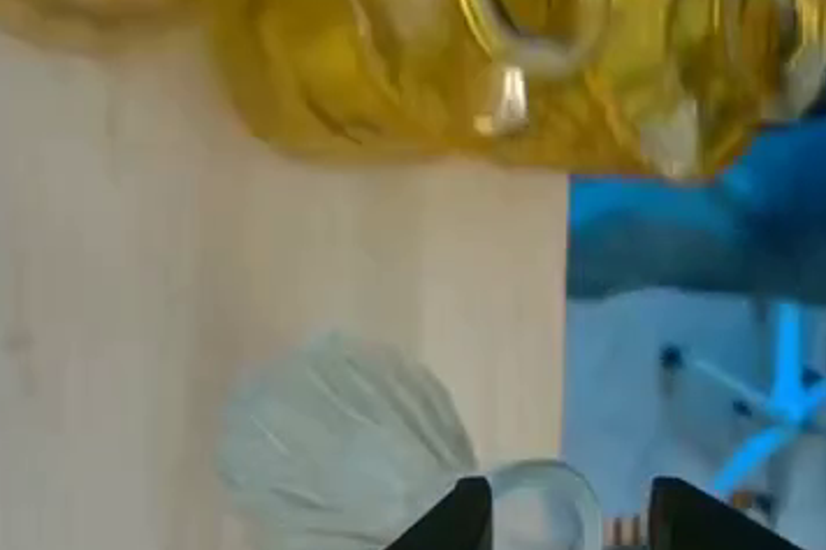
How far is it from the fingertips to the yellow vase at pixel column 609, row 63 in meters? 0.109
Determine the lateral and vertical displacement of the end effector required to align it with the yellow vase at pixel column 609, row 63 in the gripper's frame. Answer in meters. right: 0.014, up: 0.064
